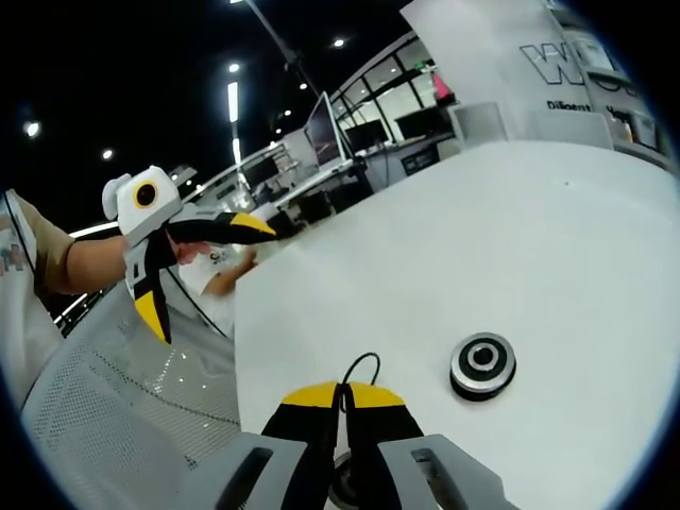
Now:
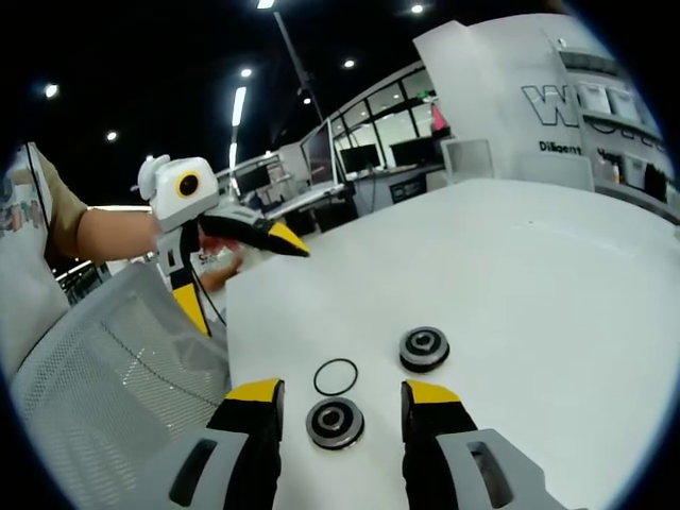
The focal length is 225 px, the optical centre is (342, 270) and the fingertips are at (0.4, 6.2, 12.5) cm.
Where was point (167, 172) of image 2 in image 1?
[124, 187]
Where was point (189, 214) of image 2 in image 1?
[153, 224]
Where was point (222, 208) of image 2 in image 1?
[186, 212]
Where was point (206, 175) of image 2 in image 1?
[162, 182]
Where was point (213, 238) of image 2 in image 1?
[184, 244]
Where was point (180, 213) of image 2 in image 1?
[142, 224]
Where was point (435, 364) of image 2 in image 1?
[497, 391]
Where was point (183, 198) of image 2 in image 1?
[143, 209]
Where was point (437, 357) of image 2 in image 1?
[501, 380]
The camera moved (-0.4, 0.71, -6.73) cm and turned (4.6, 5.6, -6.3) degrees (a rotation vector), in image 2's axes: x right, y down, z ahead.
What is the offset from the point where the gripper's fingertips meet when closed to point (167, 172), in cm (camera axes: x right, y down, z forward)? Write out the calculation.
In image 1: (124, 187)
Lens distortion: too large to triangulate
Depth by eye ≈ 15.1 cm
Right of the camera ≈ -16.7 cm
Down from the camera ≈ -9.3 cm
From the fingertips = (right, down, depth) − fingertips = (-16.7, -9.3, 15.1) − (0.4, 6.2, 12.5) = (-17.1, -15.5, 2.6) cm
Would closing now pinch that exact spot? no
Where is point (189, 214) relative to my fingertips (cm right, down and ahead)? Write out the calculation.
In image 1: (153, 224)
Lens distortion: too large to triangulate
Depth by eye ≈ 19.0 cm
Right of the camera ≈ -15.9 cm
Down from the camera ≈ -5.8 cm
From the fingertips = (right, down, depth) − fingertips = (-15.9, -5.8, 19.0) − (0.4, 6.2, 12.5) = (-16.3, -12.0, 6.5) cm
Would closing now pinch that exact spot? no
